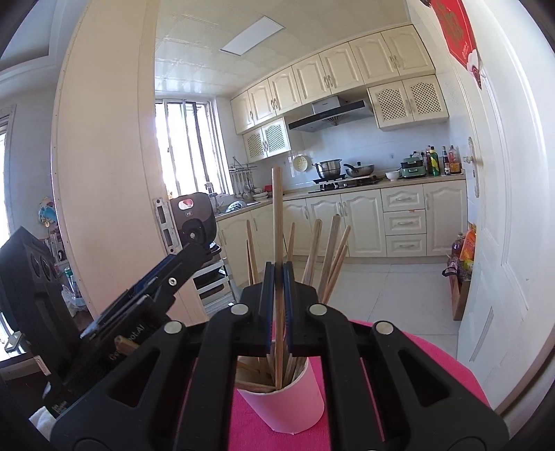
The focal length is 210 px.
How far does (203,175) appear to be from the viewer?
2.583 metres

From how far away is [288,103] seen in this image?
225.3 centimetres

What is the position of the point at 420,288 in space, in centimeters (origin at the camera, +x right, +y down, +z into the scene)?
(109.2, 57.5, 130.9)

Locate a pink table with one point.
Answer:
(447, 368)

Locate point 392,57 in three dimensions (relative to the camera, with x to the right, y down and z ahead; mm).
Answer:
(1072, -1480, 1406)

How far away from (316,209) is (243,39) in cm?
186.0

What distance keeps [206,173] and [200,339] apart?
9.014 feet

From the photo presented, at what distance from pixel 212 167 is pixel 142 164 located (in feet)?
7.819

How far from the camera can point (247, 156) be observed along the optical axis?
9.797ft

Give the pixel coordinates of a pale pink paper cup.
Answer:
(288, 402)

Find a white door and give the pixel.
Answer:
[500,208]

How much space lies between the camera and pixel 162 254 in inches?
17.90

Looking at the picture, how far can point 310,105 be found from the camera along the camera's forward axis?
2.166 meters

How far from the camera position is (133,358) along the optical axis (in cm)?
4.5

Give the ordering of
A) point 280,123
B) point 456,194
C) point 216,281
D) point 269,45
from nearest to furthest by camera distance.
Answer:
1. point 216,281
2. point 456,194
3. point 269,45
4. point 280,123

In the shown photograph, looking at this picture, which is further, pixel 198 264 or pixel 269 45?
pixel 269 45

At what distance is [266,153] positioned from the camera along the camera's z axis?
277.0cm

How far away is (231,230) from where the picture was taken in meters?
1.963

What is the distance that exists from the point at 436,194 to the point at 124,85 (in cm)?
203.8

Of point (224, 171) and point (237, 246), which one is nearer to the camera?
point (237, 246)
